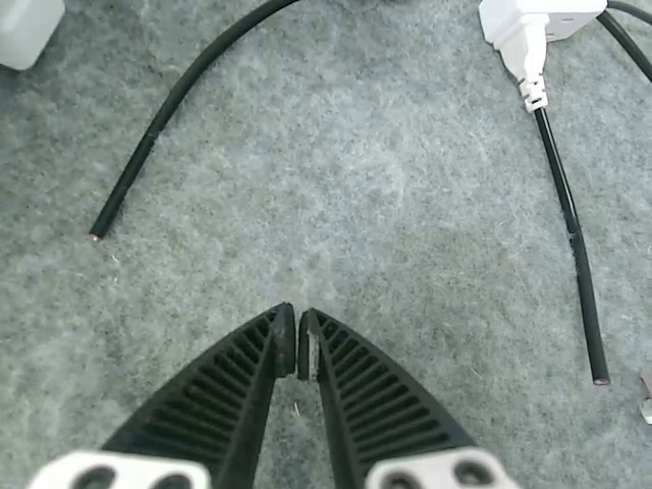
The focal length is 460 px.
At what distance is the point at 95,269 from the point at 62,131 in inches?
1.84

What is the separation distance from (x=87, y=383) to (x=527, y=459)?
0.497ft

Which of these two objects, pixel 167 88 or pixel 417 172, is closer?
pixel 167 88

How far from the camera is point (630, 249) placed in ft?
0.70

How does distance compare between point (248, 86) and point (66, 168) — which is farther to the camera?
point (248, 86)

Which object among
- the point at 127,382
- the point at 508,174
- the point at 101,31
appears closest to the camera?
the point at 127,382

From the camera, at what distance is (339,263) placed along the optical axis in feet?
0.55

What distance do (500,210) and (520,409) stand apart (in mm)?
79

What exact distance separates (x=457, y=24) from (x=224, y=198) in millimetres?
141

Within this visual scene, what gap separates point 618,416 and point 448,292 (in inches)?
3.48

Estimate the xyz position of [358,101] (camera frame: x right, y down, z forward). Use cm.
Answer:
(0.9, -5.8, 18.7)

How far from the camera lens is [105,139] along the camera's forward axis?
152 millimetres

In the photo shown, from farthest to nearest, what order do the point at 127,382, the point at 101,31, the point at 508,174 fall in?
the point at 508,174 → the point at 101,31 → the point at 127,382

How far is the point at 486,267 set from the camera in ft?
0.61

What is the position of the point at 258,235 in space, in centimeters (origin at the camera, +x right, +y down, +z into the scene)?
(-2.7, -0.3, 16.0)

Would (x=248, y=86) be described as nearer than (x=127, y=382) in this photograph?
No

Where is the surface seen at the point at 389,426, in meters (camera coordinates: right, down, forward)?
(0.010, 0.034, 0.087)

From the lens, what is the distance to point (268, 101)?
0.571ft

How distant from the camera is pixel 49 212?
141mm

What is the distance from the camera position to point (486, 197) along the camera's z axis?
194mm

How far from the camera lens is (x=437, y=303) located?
17.4cm

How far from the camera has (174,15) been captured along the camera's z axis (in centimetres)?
17.1
